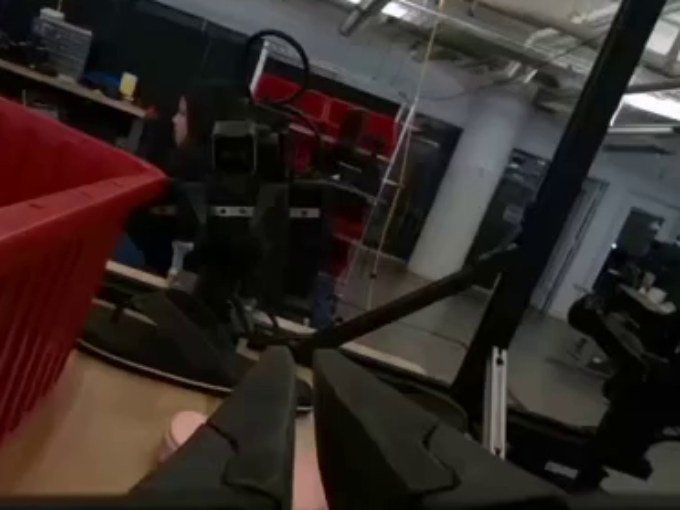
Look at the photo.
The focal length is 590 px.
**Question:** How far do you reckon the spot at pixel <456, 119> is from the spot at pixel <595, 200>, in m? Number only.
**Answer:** 1.50

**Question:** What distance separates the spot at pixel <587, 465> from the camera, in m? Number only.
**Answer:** 0.86

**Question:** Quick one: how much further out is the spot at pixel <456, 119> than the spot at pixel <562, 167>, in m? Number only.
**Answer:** 5.17

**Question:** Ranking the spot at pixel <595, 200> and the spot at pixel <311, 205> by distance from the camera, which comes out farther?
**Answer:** spot at pixel <595, 200>

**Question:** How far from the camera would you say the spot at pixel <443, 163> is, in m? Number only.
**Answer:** 5.98

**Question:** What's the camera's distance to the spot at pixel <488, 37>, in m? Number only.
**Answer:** 5.89

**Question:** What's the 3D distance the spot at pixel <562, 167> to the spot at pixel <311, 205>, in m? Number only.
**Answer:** 0.35

